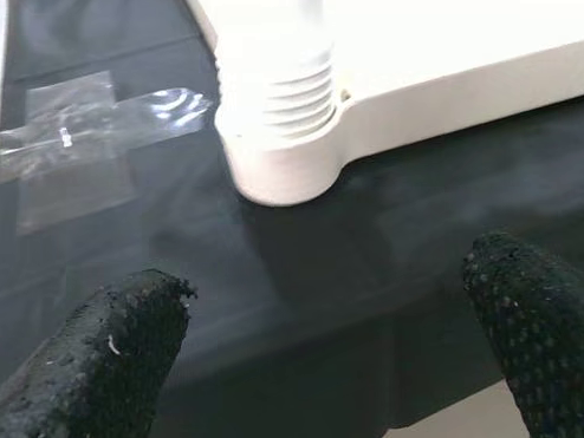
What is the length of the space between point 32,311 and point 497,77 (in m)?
0.227

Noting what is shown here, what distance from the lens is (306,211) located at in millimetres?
223

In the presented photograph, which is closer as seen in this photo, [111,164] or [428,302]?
[428,302]

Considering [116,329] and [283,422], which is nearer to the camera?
[116,329]

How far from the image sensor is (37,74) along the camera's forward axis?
0.350 metres

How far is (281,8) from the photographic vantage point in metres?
0.167

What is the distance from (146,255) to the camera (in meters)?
0.213

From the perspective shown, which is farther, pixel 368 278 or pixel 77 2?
pixel 77 2

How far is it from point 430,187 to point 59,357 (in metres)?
0.192

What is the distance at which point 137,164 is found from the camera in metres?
0.261

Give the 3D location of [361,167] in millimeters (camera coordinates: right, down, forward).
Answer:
(35, -26, 241)

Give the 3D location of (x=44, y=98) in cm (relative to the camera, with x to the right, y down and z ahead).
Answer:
(-16.3, -7.9, 32.2)

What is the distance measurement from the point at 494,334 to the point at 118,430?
6.6 cm

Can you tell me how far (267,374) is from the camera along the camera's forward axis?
0.181 meters

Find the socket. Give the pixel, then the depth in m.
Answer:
[276,142], 0.195 m

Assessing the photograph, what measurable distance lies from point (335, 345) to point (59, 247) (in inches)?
5.25

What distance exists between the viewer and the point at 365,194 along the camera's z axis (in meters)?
0.228

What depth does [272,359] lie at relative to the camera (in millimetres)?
178
